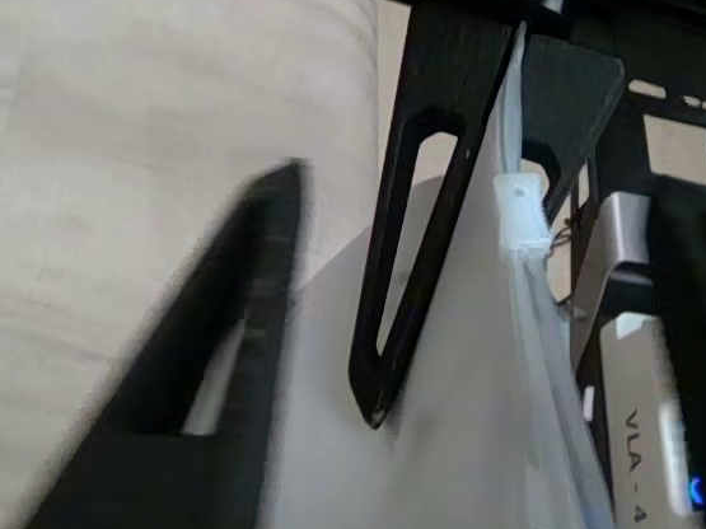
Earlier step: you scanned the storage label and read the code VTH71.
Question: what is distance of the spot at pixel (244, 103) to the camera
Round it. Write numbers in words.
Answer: twenty-nine centimetres

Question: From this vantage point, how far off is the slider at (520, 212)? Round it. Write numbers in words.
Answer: twelve centimetres

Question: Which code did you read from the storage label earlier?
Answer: VTH71

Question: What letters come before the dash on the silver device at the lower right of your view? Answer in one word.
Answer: VLA

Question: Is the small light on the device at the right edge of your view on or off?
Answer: On, glowing blue

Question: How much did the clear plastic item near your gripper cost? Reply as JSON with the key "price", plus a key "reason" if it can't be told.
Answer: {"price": null, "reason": "The photo doesn't show what it cost."}

